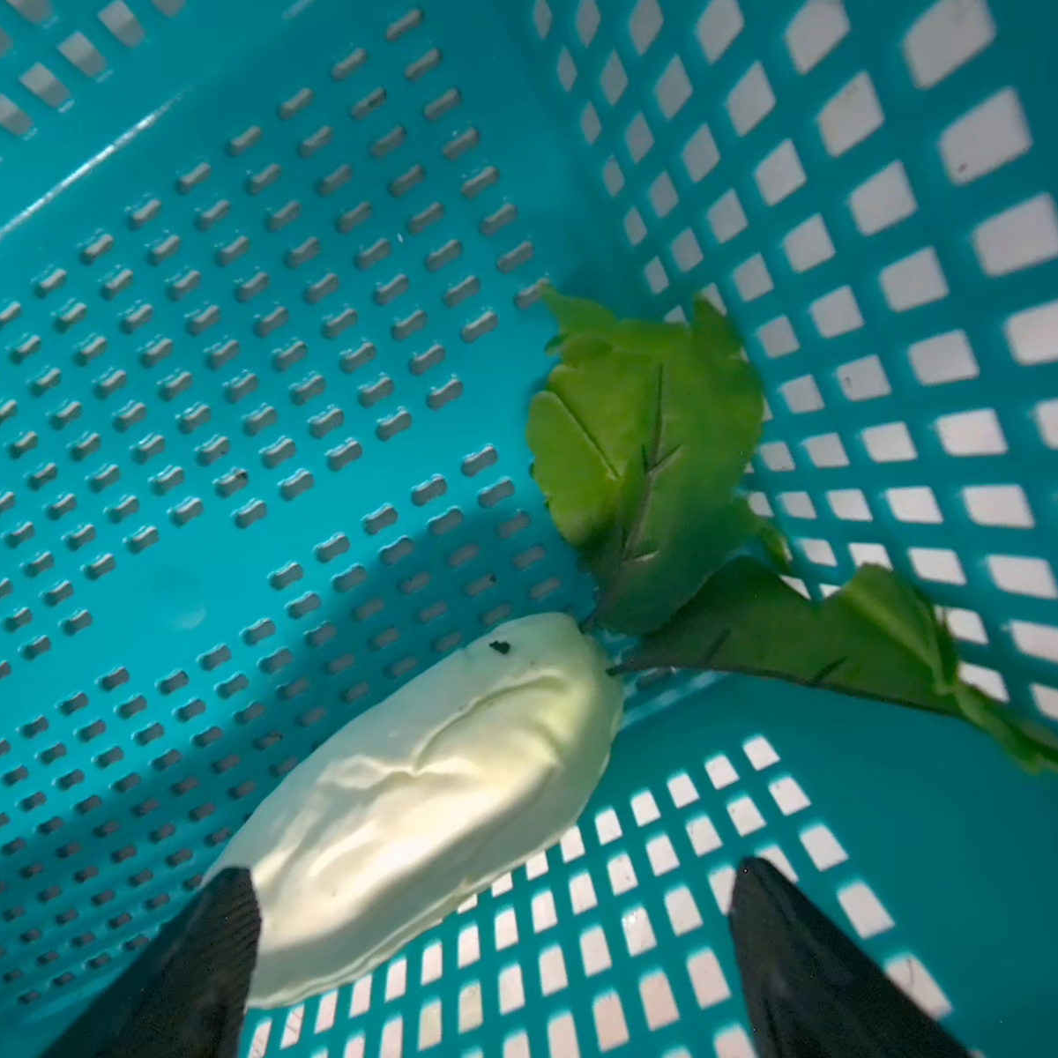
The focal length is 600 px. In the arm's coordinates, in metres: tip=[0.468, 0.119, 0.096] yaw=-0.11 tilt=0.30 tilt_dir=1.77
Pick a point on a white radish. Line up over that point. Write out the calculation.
White radish: at (420, 804)
Going straight down, the gripper lands at: (494, 781)
Error right in the picture ~ -0.016 m
Error up in the picture ~ -0.005 m
Picture right, in the arm's axes = (cos(yaw), sin(yaw)) = (cos(-0.11), sin(-0.11)) = (0.994, -0.110)
Picture up, in the arm's axes = (-sin(yaw), cos(yaw)) = (0.110, 0.994)
Move = error right * picture right + error up * picture up = -0.016 * (0.994, -0.110) + (-0.005) * (0.110, 0.994) = (-0.016, -0.003) m
Goal = tip + move = (0.468, 0.119) + (-0.016, -0.003) = (0.452, 0.116) m
Distance to move = sqrt((-0.016)**2 + (-0.003)**2) = 0.016 m
Lined up before moving (within 0.02 m)? 0.016 < 0.02, so yes
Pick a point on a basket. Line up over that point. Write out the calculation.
Basket: at (85, 412)
Going straight down, the gripper lands at: (494, 781)
Error right in the picture ~ -0.114 m
Error up in the picture ~ 0.074 m
Picture right, in the arm's axes = (cos(yaw), sin(yaw)) = (cos(-0.11), sin(-0.11)) = (0.994, -0.110)
Picture up, in the arm's axes = (-sin(yaw), cos(yaw)) = (0.110, 0.994)
Move = error right * picture right + error up * picture up = -0.114 * (0.994, -0.110) + 0.074 * (0.110, 0.994) = (-0.105, 0.086) m
Goal = tip + move = (0.468, 0.119) + (-0.105, 0.086) = (0.363, 0.205) m
Distance to move = sqrt((-0.105)**2 + 0.086**2) = 0.136 m
Lined up before moving (within 0.02 m)? 0.136 >= 0.02, so no
